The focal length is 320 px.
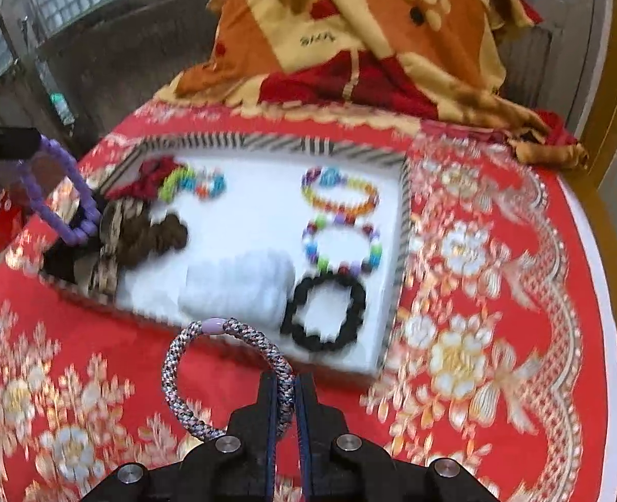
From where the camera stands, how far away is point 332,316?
9.08 inches

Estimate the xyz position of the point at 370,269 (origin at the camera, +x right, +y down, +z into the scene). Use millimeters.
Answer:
(50, 14, 251)

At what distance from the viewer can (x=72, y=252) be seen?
9.58 inches

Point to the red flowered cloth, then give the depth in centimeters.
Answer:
[481,348], 21.0 centimeters

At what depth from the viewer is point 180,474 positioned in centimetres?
5.4

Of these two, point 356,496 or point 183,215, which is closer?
point 356,496

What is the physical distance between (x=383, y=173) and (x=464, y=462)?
11.00 inches

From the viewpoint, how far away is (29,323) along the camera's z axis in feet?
0.78

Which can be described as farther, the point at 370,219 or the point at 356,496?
the point at 370,219

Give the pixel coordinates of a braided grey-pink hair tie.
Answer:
(194, 348)

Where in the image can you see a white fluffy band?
(238, 286)

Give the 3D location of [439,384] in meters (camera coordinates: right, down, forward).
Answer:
(0.095, 0.090, 0.195)

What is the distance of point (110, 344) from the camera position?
22.1 cm

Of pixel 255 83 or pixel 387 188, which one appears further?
pixel 255 83

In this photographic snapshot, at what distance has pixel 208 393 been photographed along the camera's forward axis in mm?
197

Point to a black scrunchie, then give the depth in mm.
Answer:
(325,312), 233 mm

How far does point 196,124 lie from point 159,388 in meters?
0.40

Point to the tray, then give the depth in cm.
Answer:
(404, 225), 25.4 cm

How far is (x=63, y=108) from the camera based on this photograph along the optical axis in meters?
0.89

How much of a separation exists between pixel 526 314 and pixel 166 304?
31.2 centimetres

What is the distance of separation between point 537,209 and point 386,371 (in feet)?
0.93

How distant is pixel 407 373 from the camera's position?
0.20 meters
